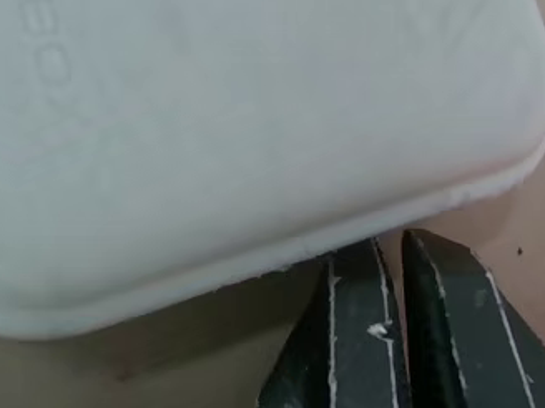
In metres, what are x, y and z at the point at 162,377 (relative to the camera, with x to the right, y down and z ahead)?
(-0.015, 0.023, 0.090)

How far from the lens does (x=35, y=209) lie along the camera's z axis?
0.239ft

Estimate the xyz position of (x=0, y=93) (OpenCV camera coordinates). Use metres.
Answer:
(-0.030, -0.012, 0.074)

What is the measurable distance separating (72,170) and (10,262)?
0.039ft

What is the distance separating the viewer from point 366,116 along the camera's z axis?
0.08 metres

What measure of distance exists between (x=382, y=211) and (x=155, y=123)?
3.0cm

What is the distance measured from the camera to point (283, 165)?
7.9 centimetres

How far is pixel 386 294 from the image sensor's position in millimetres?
75

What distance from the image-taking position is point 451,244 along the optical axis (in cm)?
8.2

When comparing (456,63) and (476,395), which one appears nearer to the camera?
(476,395)

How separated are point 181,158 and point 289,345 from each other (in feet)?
0.08

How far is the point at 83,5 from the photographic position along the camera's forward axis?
0.256 feet

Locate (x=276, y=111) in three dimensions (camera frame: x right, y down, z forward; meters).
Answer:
(0.001, -0.011, 0.081)

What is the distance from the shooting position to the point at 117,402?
88 millimetres

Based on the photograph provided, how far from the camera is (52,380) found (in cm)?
8.7

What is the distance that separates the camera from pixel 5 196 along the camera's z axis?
0.238 feet

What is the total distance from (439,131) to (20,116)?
0.05 meters

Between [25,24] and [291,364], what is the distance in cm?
4.8
